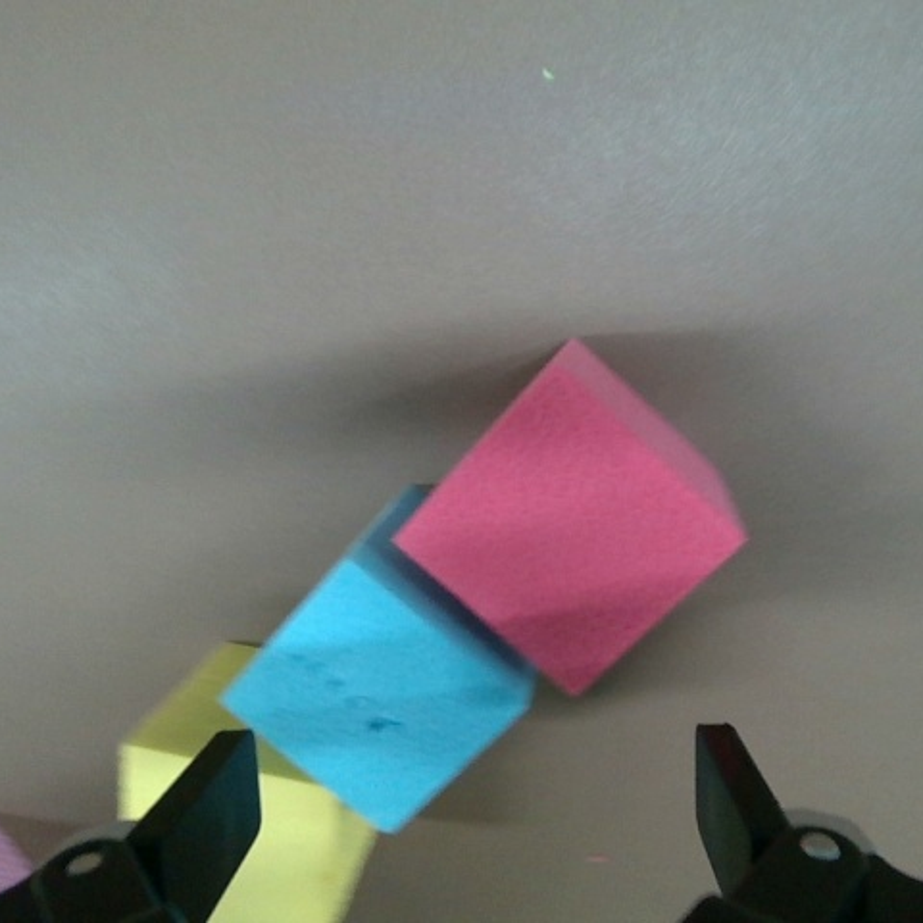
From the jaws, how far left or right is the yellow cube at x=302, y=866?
5.3 cm to the left, more or less.
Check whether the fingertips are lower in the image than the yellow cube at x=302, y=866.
No.
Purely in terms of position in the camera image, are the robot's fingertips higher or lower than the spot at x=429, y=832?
In the camera image, the robot's fingertips appear higher than the spot at x=429, y=832.
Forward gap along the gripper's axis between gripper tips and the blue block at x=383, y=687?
2.5 cm from the fingertips.
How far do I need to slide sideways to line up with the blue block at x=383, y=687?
Best guess: 2.5 cm to the left.
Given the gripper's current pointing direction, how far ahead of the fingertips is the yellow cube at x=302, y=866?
3.9 cm forward.
